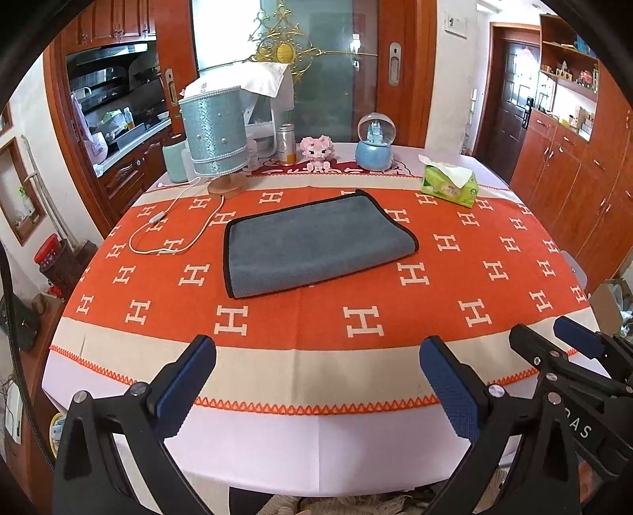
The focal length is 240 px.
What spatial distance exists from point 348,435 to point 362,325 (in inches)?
5.41

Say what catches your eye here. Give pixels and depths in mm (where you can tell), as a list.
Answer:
- snow globe (374, 146): 546 mm
- white cord (157, 217)
- grey towel (317, 244): 384 mm
- orange patterned tablecloth (396, 300): 322 mm
- green tissue pack (449, 184): 457 mm
- pink toy (315, 147): 560 mm

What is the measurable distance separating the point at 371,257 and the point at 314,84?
66.9cm

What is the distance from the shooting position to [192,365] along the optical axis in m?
0.09

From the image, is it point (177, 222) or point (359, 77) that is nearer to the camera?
point (177, 222)

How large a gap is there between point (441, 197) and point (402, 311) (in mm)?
338

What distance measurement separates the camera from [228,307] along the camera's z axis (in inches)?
12.68

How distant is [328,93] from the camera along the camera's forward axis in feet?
2.22

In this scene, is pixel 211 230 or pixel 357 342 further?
pixel 211 230

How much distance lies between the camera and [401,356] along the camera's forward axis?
10.52 inches

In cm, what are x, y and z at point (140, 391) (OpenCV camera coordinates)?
(-6.3, 4.5, 6.3)

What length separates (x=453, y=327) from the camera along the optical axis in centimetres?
28.7

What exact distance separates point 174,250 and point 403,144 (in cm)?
79.8

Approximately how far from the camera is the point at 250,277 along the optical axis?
0.32 m

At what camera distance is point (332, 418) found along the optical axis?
22.3cm

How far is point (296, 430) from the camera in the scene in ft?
0.71

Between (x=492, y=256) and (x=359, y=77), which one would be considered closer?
(x=492, y=256)

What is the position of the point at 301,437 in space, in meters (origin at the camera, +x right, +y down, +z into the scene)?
(-0.014, 0.176, 0.210)
